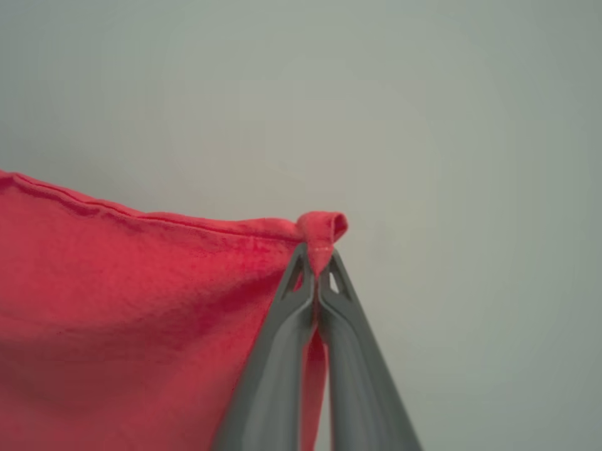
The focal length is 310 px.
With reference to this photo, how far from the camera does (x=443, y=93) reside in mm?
303

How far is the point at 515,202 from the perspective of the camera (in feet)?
0.987

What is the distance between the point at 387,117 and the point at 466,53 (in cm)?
9.2

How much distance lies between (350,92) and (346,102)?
1.1cm

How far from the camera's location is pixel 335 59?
0.328 meters

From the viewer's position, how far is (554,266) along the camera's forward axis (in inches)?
11.60

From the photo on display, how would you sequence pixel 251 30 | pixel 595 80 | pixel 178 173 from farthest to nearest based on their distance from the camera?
pixel 178 173 → pixel 251 30 → pixel 595 80

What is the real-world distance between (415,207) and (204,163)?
279mm

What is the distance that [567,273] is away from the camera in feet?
0.952

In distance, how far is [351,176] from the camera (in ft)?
1.154

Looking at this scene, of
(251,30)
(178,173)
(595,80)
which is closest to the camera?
(595,80)

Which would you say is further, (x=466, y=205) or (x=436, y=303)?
(x=436, y=303)

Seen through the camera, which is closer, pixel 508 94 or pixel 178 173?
pixel 508 94

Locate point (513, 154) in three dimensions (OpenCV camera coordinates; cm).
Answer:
(20.7, -6.9, 29.5)

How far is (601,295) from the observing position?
27.8cm

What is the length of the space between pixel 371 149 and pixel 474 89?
11.3cm

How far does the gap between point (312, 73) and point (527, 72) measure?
210 mm

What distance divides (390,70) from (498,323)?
0.295m

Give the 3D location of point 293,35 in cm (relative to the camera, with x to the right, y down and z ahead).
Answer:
(-0.8, -20.8, 33.4)

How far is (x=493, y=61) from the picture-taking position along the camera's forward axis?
28.8 centimetres

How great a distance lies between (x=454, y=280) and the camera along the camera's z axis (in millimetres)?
339

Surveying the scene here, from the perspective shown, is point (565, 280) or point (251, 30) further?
point (251, 30)

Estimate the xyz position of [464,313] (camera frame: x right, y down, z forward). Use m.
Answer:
(0.184, 0.100, 0.344)
